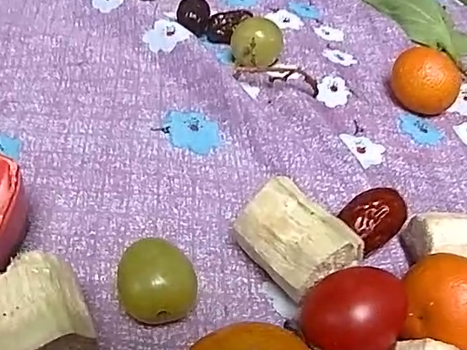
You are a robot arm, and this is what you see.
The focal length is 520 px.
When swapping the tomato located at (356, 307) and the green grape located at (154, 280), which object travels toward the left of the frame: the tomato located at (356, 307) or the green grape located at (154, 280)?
the tomato
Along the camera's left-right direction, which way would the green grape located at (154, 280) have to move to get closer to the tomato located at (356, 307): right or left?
right
